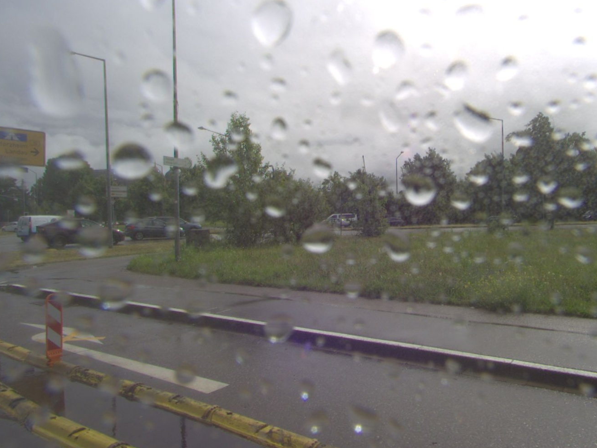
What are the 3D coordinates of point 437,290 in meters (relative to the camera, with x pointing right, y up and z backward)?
(2.36, -1.08, -7.34)

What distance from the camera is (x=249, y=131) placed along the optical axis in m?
21.4

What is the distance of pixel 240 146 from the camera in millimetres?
21447

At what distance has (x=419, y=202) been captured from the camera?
70888 mm

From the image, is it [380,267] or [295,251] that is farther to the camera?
[295,251]

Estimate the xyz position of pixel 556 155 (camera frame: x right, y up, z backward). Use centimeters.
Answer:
(2218, 566, -3595)

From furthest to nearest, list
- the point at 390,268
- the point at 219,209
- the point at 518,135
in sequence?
the point at 518,135, the point at 219,209, the point at 390,268

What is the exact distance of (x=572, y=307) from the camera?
19.3 ft

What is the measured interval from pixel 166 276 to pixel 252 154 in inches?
402

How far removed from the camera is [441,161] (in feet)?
198

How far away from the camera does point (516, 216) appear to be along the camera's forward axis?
240 ft

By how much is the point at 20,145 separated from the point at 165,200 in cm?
6075

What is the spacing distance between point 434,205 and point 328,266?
64545mm

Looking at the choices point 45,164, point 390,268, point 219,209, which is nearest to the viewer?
point 390,268

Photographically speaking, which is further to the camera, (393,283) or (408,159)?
(408,159)

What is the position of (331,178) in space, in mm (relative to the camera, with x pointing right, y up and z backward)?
(5032, 6571, -66430)

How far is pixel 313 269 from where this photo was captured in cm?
1017

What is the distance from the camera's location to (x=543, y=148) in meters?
36.0

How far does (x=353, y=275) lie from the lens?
30.3ft

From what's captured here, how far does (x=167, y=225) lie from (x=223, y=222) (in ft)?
56.4

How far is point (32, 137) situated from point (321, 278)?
11532 mm

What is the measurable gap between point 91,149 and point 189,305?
34.2ft

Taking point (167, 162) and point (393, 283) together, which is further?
point (167, 162)
